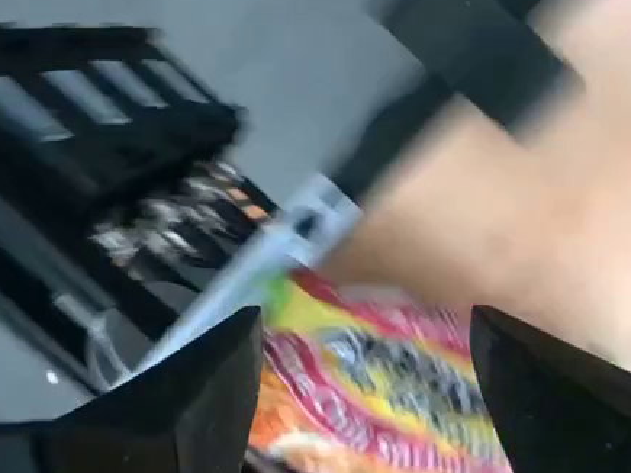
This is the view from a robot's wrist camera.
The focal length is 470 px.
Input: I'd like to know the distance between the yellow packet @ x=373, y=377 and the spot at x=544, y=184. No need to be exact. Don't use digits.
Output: eighty-two millimetres
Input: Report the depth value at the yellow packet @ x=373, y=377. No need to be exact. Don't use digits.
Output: one hundred forty-seven millimetres
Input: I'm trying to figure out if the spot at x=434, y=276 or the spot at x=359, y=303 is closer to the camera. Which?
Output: the spot at x=359, y=303
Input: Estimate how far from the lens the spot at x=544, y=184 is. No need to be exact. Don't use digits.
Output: one hundred forty-eight millimetres
